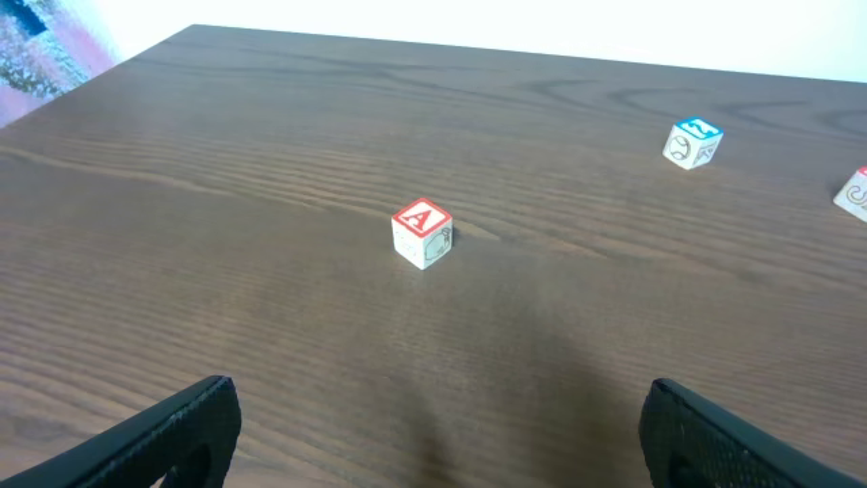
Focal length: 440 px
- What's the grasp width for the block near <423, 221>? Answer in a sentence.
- That'd be about 0.042 meters.
